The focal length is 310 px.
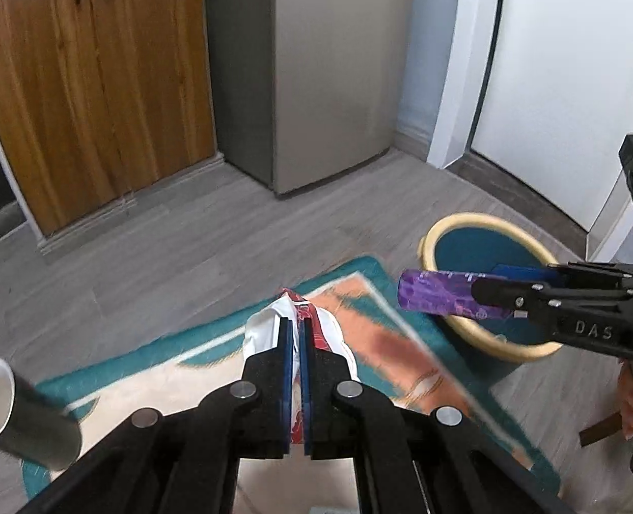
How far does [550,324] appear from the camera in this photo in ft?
0.371

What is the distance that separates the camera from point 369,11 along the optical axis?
26.32 inches

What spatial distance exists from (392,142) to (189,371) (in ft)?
3.613

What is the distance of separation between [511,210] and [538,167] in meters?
0.338

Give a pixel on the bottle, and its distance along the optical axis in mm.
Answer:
[442,295], 210 mm

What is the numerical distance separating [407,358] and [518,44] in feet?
4.393

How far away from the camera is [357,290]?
37.5cm

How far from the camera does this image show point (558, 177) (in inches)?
39.18

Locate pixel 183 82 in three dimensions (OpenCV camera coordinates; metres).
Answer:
(-0.348, -0.467, 0.684)

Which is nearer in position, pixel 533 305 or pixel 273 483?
pixel 533 305

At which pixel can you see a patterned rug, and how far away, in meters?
[391,328], 0.342 meters

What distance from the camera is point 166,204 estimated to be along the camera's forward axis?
851mm

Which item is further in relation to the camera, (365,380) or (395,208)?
(395,208)

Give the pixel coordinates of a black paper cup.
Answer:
(20, 417)

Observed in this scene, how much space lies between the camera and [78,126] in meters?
0.537

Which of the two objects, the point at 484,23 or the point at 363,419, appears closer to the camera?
the point at 363,419

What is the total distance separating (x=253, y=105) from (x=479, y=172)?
0.948 m

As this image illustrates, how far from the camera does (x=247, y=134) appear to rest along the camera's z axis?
0.823 metres

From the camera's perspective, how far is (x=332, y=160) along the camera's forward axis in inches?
36.86

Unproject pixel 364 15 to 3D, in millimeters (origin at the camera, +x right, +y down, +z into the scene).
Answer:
(144, -660, 665)
